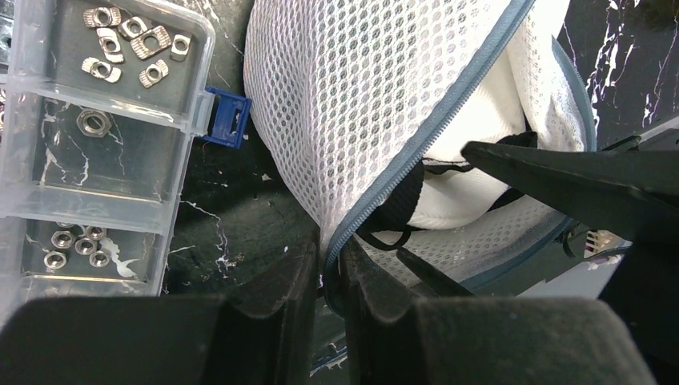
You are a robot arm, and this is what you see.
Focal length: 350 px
Query: I'm aiming for the bag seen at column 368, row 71: left or right from here?
A) left
B) right
Result: B
Query: What forward advance puts the fingertips level with the bag?
A) 109 mm
B) 23 mm
C) 238 mm
D) 50 mm
Result: B
